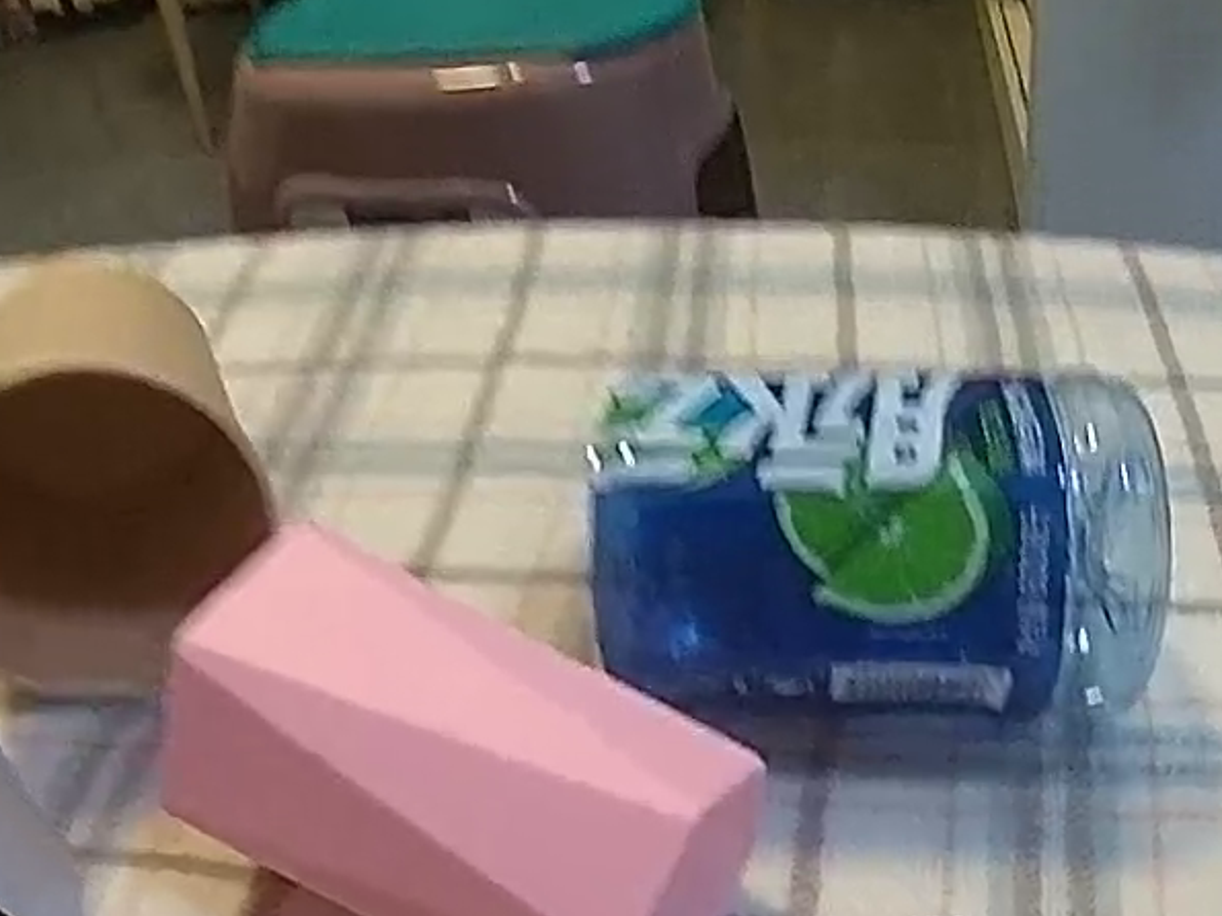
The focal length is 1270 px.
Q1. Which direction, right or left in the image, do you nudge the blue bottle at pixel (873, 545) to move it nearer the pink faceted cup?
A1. left

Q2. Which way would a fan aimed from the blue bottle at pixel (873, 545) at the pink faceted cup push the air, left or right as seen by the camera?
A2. left

